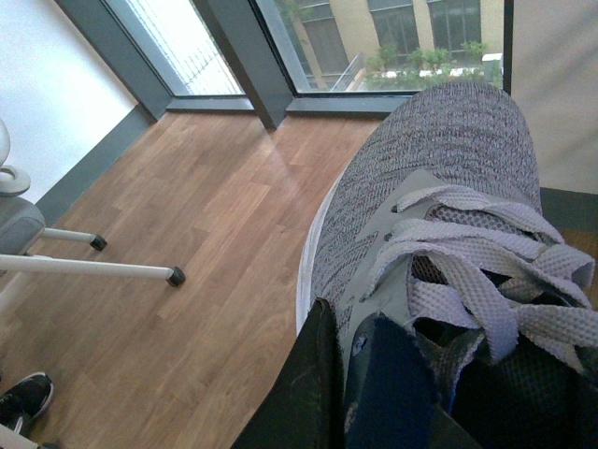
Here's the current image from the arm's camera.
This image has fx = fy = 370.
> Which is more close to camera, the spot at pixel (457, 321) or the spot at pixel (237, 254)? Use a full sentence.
Of the spot at pixel (457, 321) and the spot at pixel (237, 254), the lower depth value goes to the spot at pixel (457, 321).
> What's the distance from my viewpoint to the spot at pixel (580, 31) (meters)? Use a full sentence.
The z-distance from the camera to the spot at pixel (580, 31) is 0.446m.
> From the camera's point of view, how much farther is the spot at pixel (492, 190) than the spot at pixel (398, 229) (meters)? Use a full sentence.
The camera's distance to the spot at pixel (492, 190) is greater than its distance to the spot at pixel (398, 229) by 0.023m.
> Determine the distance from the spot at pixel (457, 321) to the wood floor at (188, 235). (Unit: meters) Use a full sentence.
The real-world distance between the spot at pixel (457, 321) and the wood floor at (188, 235) is approximately 1.159m.
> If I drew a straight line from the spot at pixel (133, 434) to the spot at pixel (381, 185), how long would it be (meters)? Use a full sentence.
In the real scene, the spot at pixel (133, 434) and the spot at pixel (381, 185) are separated by 0.903m, point to point.
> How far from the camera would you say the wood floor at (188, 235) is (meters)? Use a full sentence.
The wood floor at (188, 235) sits 1.168m from the camera.
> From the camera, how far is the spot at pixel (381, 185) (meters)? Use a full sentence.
The camera sees the spot at pixel (381, 185) at a depth of 0.130m.
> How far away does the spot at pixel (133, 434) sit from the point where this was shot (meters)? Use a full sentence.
In camera coordinates, the spot at pixel (133, 434) has a depth of 0.803m.
